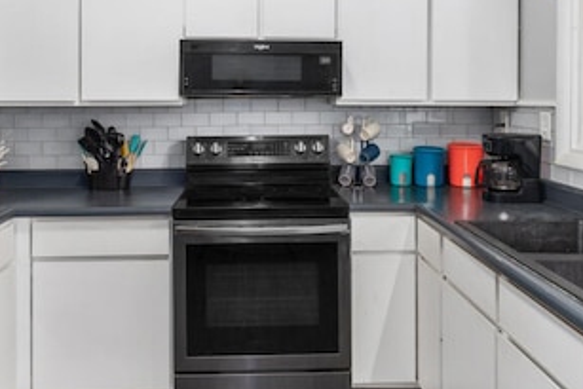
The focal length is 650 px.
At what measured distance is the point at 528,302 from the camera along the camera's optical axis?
1718mm

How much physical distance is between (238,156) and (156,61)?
58 cm

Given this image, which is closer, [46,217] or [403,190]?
[46,217]

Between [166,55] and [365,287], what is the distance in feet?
4.36

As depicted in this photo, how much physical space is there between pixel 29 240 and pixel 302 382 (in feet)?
4.09

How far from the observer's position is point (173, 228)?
262 centimetres

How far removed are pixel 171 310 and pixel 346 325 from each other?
71 cm

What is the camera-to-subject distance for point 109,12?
9.22ft

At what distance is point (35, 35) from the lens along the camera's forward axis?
280 cm

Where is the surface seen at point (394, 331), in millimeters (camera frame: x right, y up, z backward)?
(421, -557, -2829)

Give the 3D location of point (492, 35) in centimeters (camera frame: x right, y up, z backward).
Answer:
(93, 74, -299)

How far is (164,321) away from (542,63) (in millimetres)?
1933

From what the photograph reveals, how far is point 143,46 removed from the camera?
285 centimetres

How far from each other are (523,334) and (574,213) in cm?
91

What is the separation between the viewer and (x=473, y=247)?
207 centimetres

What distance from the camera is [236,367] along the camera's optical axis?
8.86 feet

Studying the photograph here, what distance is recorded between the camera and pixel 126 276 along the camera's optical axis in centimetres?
271

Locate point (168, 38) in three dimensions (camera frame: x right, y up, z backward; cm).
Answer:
(-56, 70, -285)

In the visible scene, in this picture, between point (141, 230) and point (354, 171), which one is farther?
point (354, 171)

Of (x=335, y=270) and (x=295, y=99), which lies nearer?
(x=335, y=270)

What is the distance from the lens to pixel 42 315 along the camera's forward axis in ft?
8.89
